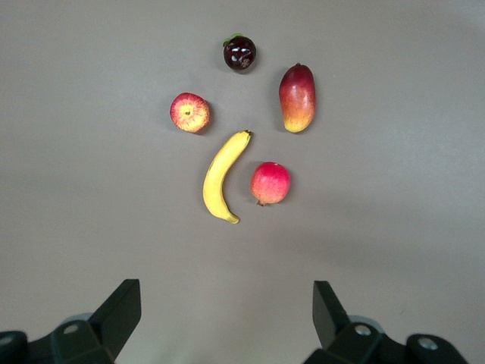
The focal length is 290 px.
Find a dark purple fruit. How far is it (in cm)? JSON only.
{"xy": [239, 48], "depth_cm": 53.2}
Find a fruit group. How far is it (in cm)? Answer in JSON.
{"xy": [297, 86], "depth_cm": 52.4}
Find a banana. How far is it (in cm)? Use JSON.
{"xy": [214, 201], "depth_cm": 59.1}
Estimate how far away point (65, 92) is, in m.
0.62
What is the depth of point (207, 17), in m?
0.57
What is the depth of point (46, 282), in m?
0.68
